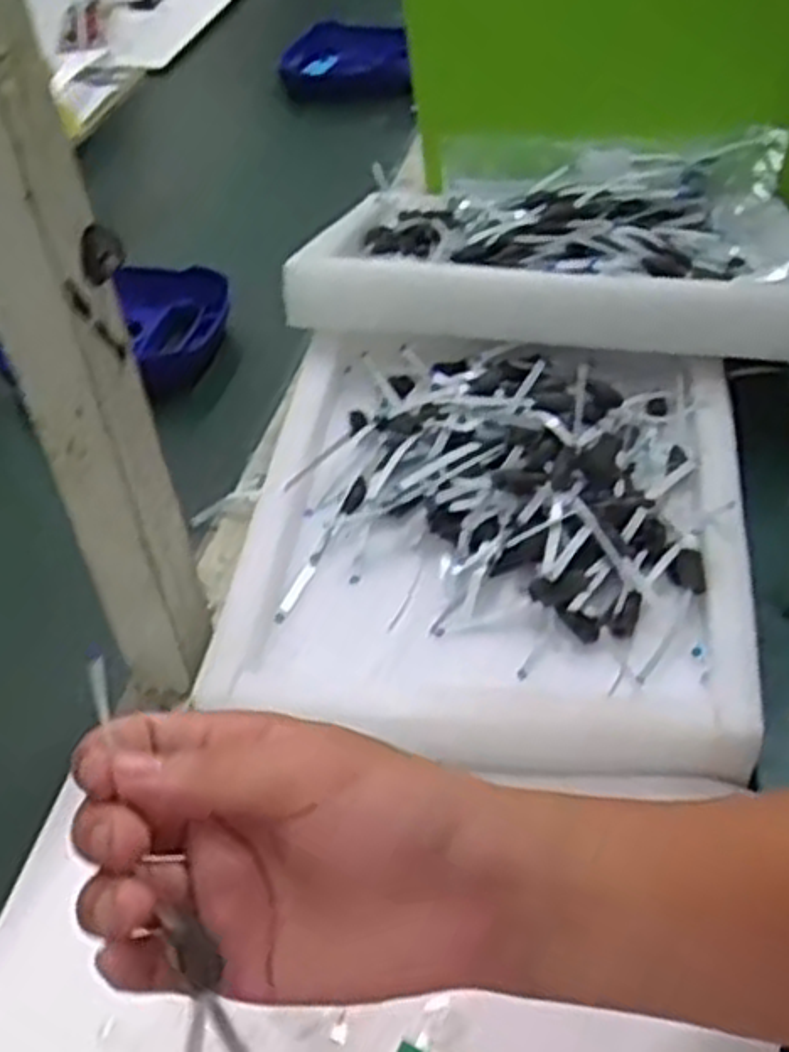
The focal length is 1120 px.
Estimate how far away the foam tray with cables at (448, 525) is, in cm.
67.0
